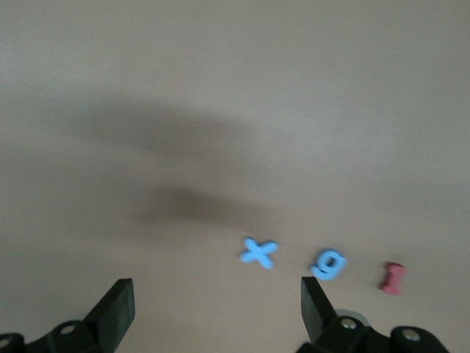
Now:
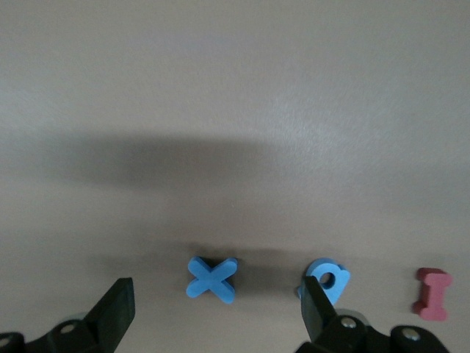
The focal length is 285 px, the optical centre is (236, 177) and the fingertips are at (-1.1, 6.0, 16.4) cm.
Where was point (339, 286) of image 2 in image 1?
[338, 267]
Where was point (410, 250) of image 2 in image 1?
[384, 249]
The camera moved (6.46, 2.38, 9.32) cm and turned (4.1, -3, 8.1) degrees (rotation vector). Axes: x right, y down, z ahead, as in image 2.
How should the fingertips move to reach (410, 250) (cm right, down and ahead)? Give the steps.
Same point in image 1: (384, 249)
Lens distortion: small
With the camera's turn undone = (384, 249) rotated by (-4.1, 3, -8.1) degrees = (417, 250)
Shift in x = 417 - 410 = 7 px, too small to triangulate
Depth ~ 19.1 cm
Right of the camera = (x - centre x) * depth / focal length = (410 - 236) * 19.1 / 285 = 11.7 cm
Down from the camera = (y - centre y) * depth / focal length = (250 - 177) * 19.1 / 285 = 4.9 cm
From the fingertips = (right, down, depth) - fingertips = (11.7, 4.9, 19.1) - (-1.1, 6.0, 16.4) = (12.8, -1.1, 2.7) cm
If I closed now, would that point be between the fingertips? no
